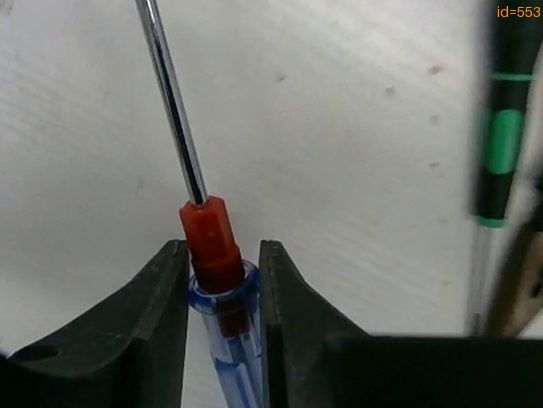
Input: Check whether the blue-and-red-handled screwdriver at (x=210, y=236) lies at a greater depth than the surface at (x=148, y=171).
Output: Nope
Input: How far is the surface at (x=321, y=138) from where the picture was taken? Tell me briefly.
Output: Approximately 6.9 inches.
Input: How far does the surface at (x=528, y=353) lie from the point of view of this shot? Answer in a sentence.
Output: That's 1.3 inches.
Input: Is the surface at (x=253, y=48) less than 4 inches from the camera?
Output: Nope
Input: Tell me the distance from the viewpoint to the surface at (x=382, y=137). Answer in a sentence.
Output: It's roughly 7.0 inches from the lens.
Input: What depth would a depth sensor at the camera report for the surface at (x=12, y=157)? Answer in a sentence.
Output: The surface at (x=12, y=157) sits about 6.4 inches away.
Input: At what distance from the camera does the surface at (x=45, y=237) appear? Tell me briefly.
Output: Looks like 6.8 inches.
